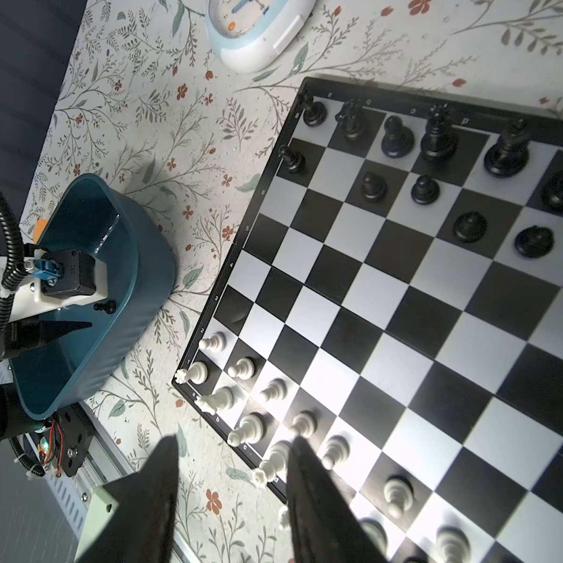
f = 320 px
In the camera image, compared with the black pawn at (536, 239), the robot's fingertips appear lower.
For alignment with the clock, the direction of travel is right.
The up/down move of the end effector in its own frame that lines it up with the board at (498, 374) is 1.5 inches down.
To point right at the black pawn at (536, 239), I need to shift 6.3 inches to the right and 1.1 inches up.
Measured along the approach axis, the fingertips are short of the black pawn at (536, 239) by 3.6 inches.
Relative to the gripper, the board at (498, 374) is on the right.
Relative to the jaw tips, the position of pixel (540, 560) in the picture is lower.
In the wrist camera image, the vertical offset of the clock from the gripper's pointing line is 5.6 inches up.
